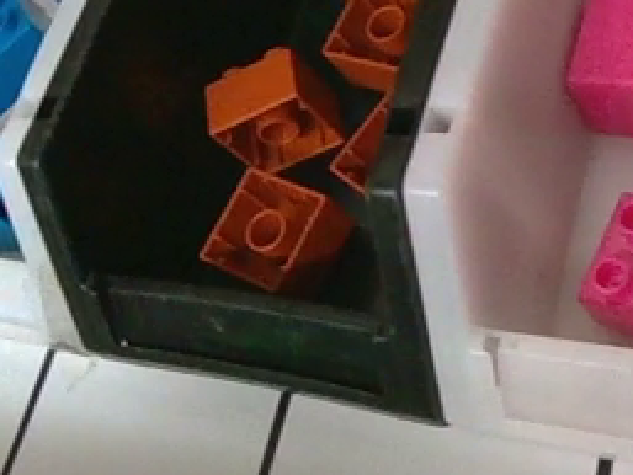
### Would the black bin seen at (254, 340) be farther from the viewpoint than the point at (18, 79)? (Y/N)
N

